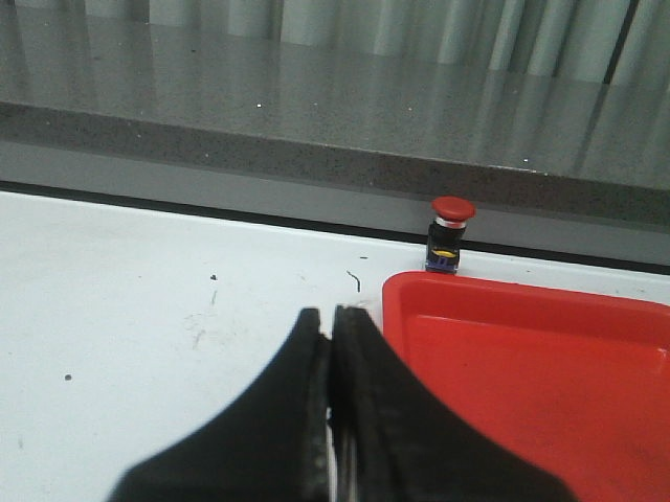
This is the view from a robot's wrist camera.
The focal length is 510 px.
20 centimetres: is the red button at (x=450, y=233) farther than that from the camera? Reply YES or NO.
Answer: YES.
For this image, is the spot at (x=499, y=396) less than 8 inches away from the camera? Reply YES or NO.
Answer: NO.
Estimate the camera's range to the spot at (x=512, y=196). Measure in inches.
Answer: About 20 inches.
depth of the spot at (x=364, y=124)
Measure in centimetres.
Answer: It's roughly 59 centimetres from the lens.
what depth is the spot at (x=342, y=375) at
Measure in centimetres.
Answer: Depth: 10 centimetres.
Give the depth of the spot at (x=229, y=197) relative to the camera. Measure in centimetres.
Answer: The depth is 55 centimetres.
